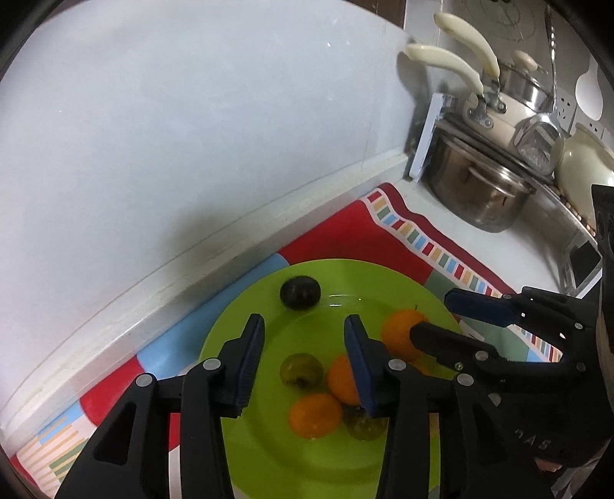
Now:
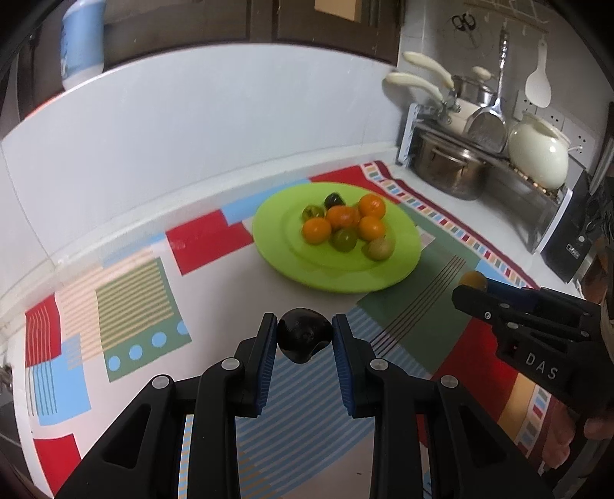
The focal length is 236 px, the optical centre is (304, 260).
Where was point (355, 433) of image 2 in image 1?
out of view
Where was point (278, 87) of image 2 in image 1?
[186, 78]
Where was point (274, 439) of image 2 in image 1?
out of view
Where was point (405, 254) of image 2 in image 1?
hidden
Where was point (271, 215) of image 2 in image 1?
hidden
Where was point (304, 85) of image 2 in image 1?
[254, 62]
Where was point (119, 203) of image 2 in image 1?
[10, 376]
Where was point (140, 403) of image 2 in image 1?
on the gripper
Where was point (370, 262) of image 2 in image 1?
hidden
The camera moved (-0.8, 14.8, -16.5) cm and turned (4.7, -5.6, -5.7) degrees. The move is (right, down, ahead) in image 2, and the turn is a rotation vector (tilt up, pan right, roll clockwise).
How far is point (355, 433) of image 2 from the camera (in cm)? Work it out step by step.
Same point in image 1: out of view, so can't triangulate
Depth by eye ≈ 14.7 cm
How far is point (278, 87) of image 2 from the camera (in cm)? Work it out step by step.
Same point in image 1: (186, 78)
Lens distortion: too large to triangulate
Depth by eye ≈ 26.4 cm
